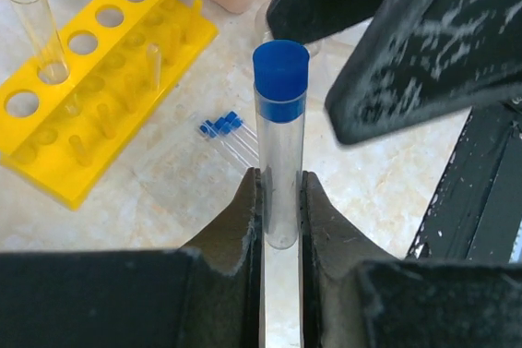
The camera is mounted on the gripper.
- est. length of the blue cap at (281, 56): 20 mm
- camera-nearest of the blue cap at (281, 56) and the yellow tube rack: the blue cap
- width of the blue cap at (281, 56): 12 mm
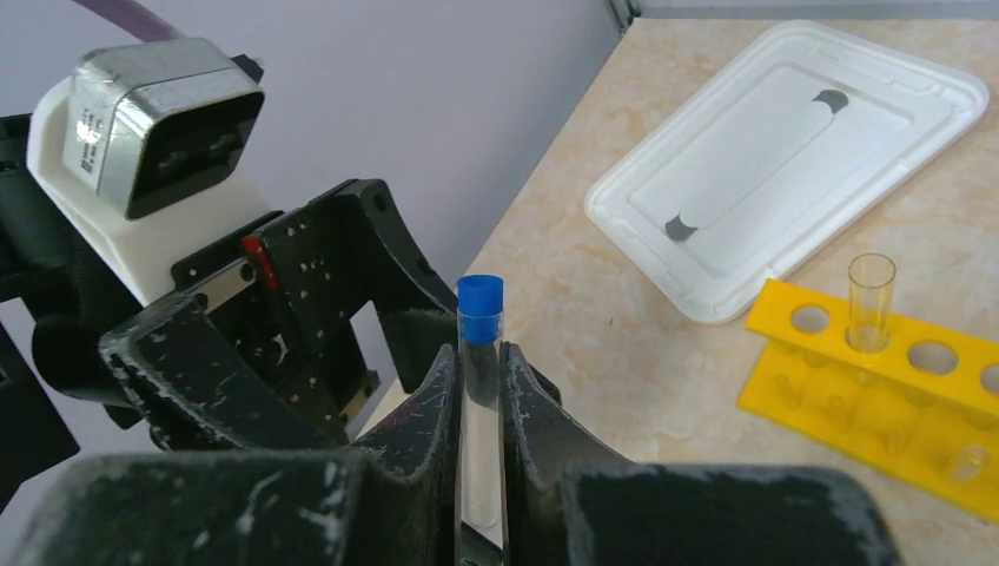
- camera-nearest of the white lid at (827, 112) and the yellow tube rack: the yellow tube rack
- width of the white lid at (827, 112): 299 mm
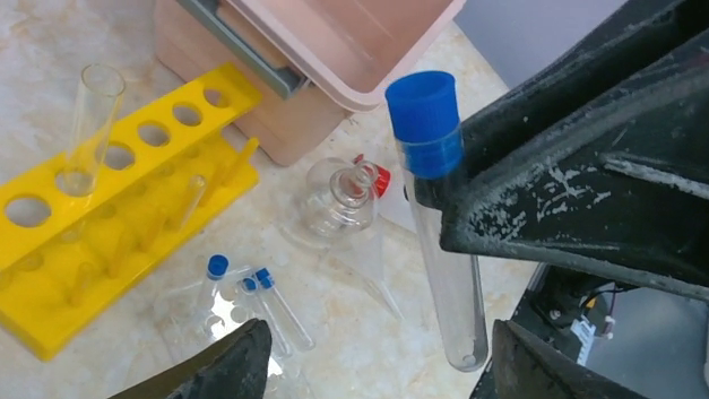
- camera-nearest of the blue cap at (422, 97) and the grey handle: the blue cap
